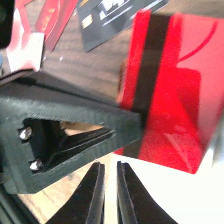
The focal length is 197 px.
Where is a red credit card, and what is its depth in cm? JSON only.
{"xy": [183, 83], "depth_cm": 10.0}
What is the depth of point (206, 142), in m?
0.108
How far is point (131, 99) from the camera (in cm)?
11.0
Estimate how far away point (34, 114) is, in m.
0.101
